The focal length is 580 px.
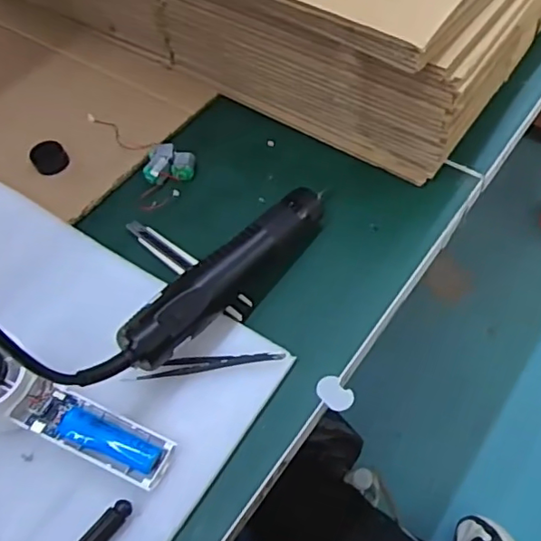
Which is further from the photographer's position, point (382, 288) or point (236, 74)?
point (236, 74)

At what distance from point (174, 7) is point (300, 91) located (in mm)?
141

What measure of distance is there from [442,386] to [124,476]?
0.908 meters

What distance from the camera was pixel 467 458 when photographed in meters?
1.056

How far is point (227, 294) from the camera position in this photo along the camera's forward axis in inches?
17.26

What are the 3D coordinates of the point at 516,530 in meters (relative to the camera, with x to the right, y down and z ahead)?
(0.460, 0.487, 1.016)

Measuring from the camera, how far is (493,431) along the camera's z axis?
1.066 meters

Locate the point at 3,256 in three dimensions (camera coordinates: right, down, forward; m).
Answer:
(-0.221, -0.011, 0.515)

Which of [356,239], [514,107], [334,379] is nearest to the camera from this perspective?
[334,379]

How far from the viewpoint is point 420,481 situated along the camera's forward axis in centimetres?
106.4

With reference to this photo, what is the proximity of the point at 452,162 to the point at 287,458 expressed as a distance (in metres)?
0.305

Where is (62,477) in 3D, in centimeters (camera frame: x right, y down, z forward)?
(-13.9, 14.0, 40.0)

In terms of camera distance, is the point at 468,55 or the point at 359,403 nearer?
the point at 468,55

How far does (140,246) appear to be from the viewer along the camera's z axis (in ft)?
1.656

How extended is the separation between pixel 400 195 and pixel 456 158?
72mm

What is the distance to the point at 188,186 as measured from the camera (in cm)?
53.9

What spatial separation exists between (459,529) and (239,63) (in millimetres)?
823

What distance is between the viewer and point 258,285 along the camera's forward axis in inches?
18.25

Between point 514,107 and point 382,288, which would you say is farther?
point 514,107

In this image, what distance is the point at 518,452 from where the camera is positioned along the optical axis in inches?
41.77

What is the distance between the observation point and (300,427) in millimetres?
405

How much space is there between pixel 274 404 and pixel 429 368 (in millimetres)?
850

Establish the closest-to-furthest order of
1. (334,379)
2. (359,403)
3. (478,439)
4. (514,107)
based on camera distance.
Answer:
(334,379) < (514,107) < (478,439) < (359,403)
